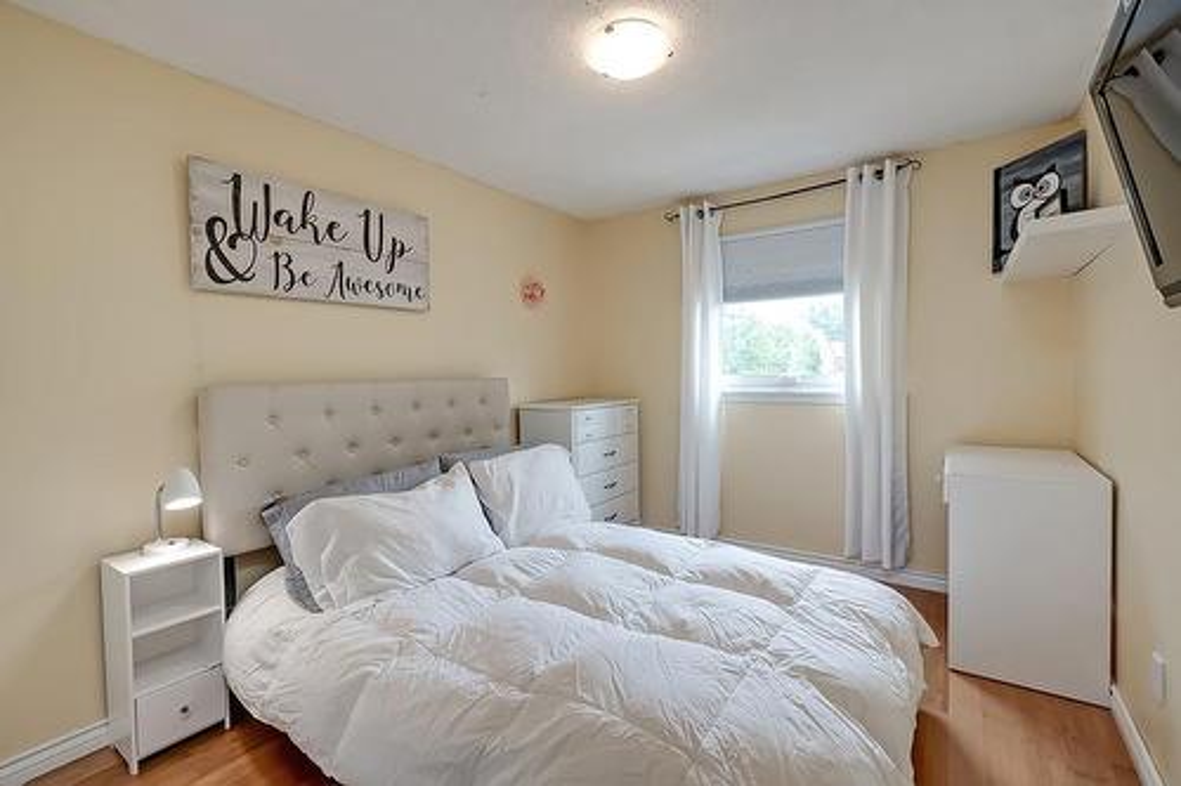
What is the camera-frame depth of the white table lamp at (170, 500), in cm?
182.5
